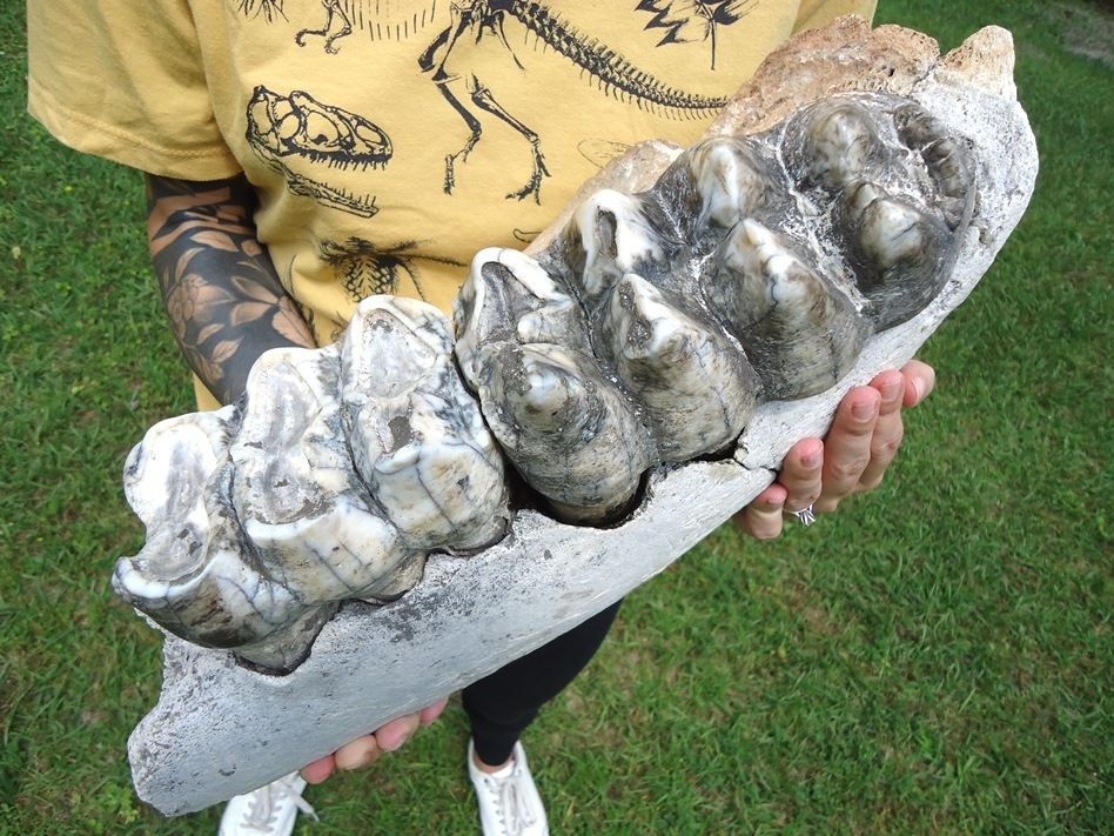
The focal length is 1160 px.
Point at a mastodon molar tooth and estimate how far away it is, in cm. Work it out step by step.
Position in the image: (307, 483)
Endpoints: (272, 352), (337, 599)
Span in the image = sqrt((337 - 272)**2 + (599 - 352)**2) = 255 px
Actual span ~ 9.0 cm
Distance from the camera = focal length * actual span / span in the image = 1160 * 9.0 / 255 = 40.9 cm
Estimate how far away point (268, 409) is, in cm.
42.3
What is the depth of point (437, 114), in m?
0.521
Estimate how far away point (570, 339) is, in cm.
40.7
